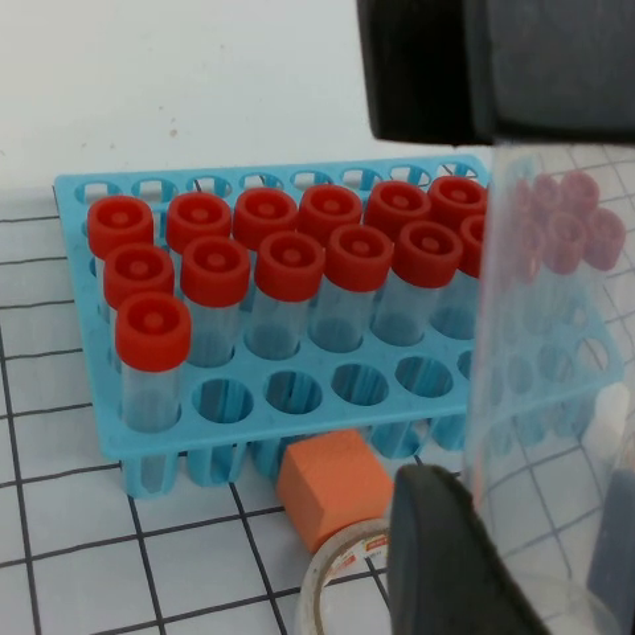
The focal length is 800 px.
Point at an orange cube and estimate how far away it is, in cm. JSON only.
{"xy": [335, 483], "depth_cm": 34.1}
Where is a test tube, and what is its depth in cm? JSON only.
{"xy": [121, 221], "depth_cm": 34.3}
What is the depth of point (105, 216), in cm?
34.9
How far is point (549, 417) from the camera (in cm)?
12.1
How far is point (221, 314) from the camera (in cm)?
33.7
